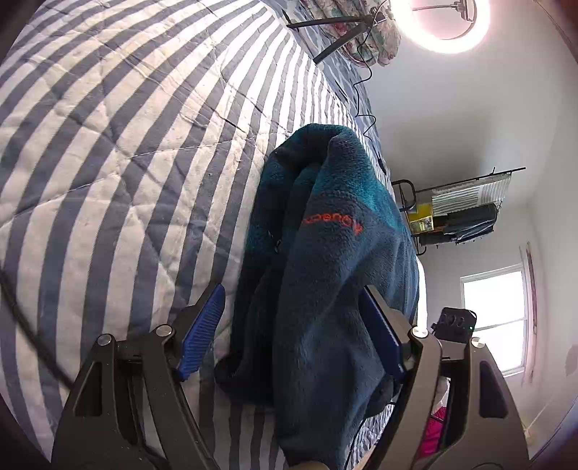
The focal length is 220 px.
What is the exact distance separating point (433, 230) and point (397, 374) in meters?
3.254

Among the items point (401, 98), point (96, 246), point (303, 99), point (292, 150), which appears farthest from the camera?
point (401, 98)

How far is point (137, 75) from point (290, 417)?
202mm

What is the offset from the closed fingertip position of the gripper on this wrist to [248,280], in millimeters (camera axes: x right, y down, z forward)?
(-24, -3, 6)

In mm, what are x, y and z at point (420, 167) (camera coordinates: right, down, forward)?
(1492, -693, 2150)

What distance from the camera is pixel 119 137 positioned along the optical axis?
0.259 feet

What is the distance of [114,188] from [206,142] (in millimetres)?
65

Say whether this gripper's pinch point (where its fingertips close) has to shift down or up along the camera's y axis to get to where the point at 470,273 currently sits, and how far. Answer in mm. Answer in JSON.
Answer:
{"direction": "down", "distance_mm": 714}

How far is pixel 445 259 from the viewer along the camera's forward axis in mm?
3164

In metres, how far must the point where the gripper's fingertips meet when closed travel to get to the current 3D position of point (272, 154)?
0.108

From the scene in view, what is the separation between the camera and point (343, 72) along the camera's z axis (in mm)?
684

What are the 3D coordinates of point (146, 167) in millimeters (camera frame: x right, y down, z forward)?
(-69, -30, 91)

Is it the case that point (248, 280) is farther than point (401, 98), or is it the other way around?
point (401, 98)

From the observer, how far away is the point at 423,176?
2264 millimetres

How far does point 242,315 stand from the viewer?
5.08 inches

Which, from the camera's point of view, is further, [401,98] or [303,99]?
[401,98]

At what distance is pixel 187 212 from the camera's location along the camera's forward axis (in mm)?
109

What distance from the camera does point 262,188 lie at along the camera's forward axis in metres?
0.161

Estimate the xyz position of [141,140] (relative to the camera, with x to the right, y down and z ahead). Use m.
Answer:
(-0.074, -0.044, 0.089)

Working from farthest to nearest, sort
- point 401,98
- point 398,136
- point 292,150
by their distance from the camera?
1. point 398,136
2. point 401,98
3. point 292,150

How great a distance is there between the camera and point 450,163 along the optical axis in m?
1.971

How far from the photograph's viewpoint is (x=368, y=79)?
4.066 ft

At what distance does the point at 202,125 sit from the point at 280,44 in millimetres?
249

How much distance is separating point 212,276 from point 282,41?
0.348 m

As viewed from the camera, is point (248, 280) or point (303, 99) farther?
point (303, 99)

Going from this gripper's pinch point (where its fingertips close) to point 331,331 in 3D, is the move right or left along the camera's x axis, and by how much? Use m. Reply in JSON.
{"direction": "right", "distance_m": 0.022}

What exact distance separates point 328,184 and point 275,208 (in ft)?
0.169
